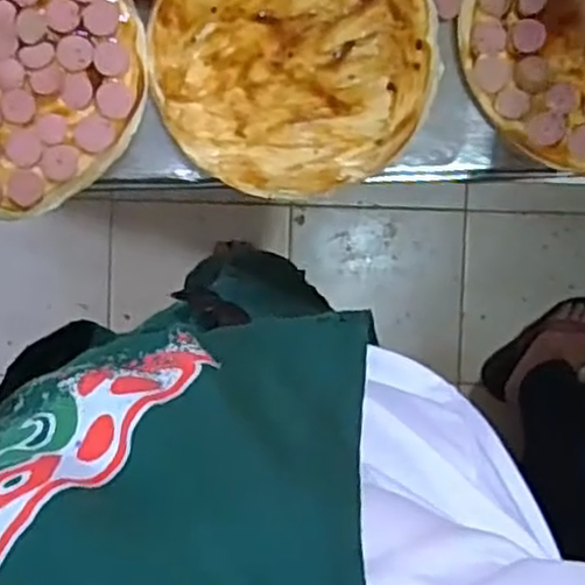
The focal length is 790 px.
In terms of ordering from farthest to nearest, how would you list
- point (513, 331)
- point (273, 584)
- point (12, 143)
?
1. point (513, 331)
2. point (12, 143)
3. point (273, 584)

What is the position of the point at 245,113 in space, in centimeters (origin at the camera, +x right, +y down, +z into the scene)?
(-3.3, -12.4, 54.1)

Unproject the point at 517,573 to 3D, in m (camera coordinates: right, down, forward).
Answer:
(0.057, 0.071, 0.211)

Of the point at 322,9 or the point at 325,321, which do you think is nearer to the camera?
the point at 325,321

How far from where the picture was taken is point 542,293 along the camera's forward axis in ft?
4.779

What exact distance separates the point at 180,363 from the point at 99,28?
296 millimetres

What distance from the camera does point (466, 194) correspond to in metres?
1.406

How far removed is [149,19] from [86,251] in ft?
2.904

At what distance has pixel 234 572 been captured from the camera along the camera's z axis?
0.217 meters

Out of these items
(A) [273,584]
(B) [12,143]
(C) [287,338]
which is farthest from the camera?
(B) [12,143]

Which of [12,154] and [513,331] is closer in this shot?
[12,154]

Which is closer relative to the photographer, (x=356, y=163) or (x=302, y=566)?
(x=302, y=566)

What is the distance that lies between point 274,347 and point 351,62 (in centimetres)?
24.9

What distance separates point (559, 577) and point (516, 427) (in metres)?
1.234

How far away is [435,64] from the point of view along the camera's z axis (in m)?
0.550

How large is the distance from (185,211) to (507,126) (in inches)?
34.50

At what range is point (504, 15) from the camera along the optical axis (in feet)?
1.776

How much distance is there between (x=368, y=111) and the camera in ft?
1.763

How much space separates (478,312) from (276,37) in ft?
3.267

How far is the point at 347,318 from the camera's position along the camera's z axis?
0.395m

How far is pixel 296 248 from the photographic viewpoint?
1390 millimetres

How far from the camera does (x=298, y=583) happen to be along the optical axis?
21.3 centimetres

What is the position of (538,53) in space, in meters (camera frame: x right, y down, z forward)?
(0.169, -0.165, 0.539)
